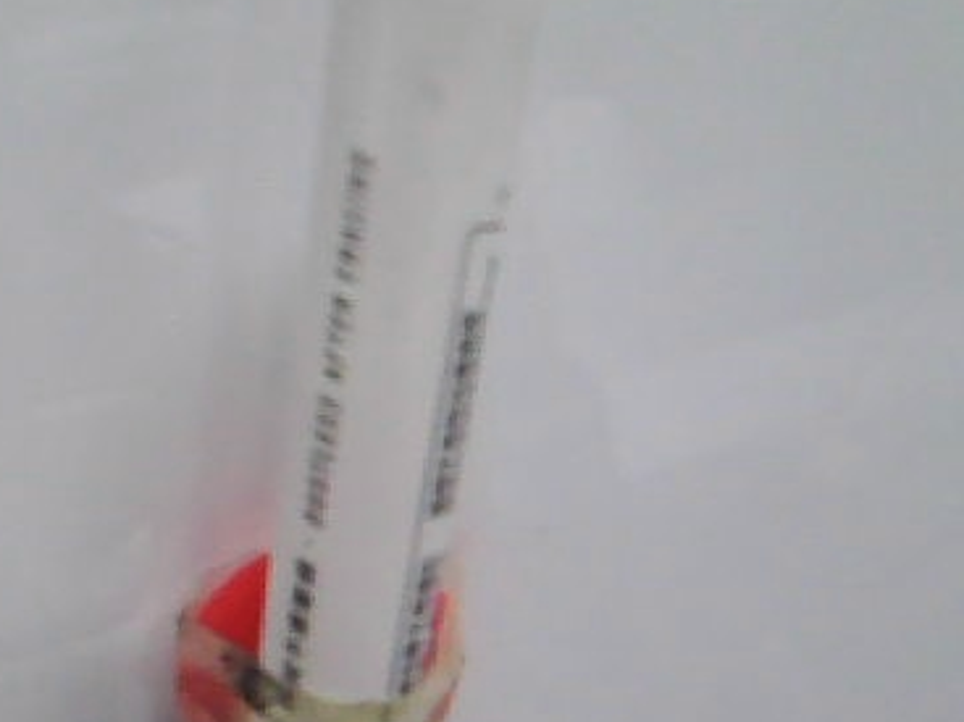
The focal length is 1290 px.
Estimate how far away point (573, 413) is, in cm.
13.9
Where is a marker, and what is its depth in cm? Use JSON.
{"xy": [429, 48], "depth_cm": 9.0}
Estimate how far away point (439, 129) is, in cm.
9.2
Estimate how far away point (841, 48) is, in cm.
13.2
